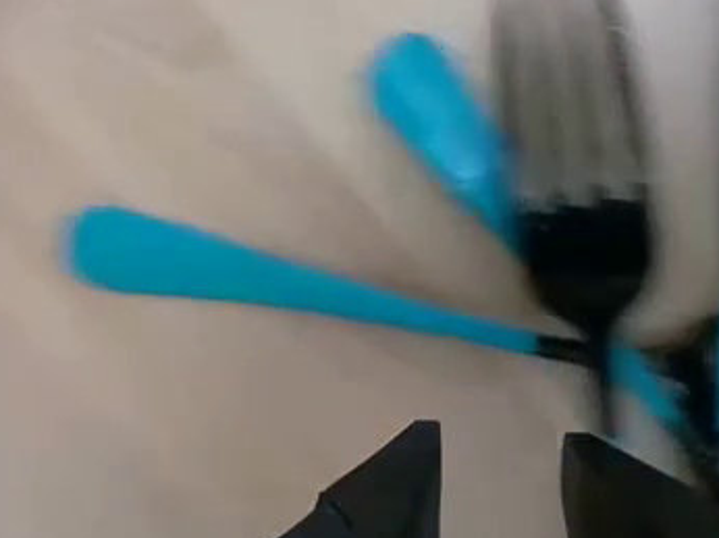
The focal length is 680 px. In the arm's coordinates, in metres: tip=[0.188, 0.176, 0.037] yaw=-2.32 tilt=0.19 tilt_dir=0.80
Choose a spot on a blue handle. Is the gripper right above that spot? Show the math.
Blue handle: pixel (429, 106)
Spot straight below the gripper: (530, 350)
Error right in the picture ≈ -0.023 m
Error up in the picture ≈ 0.050 m
Picture right, in the arm's axes = (cos(yaw), sin(yaw)) = (cos(-2.32), sin(-2.32)) = (-0.681, -0.732)
Picture up, in the arm's axes = (-sin(yaw), cos(yaw)) = (0.732, -0.681)
Move = error right × picture right + error up × picture up = -0.023 × (-0.681, -0.732) + 0.050 × (0.732, -0.681) = (0.052, -0.017) m
Target = tip + move = (0.188, 0.176) + (0.052, -0.017) = (0.240, 0.159) m
Distance to move = √(0.052² + (-0.017)²) = 0.055 m
Lined up (within 0.02 m)? 0.055 ≥ 0.02, so no
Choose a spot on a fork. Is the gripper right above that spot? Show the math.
Fork: pixel (568, 104)
Spot straight below the gripper: (530, 350)
Error right in the picture ≈ 0.005 m
Error up in the picture ≈ 0.051 m
Picture right, in the arm's axes = (cos(yaw), sin(yaw)) = (cos(-2.32), sin(-2.32)) = (-0.681, -0.732)
Picture up, in the arm's axes = (-sin(yaw), cos(yaw)) = (0.732, -0.681)
Move = error right × picture right + error up × picture up = 0.005 × (-0.681, -0.732) + 0.051 × (0.732, -0.681) = (0.034, -0.038) m
Target = tip + move = (0.188, 0.176) + (0.034, -0.038) = (0.222, 0.138) m
Distance to move = √(0.034² + (-0.038)²) = 0.051 m
Lined up (within 0.02 m)? 0.051 ≥ 0.02, so no
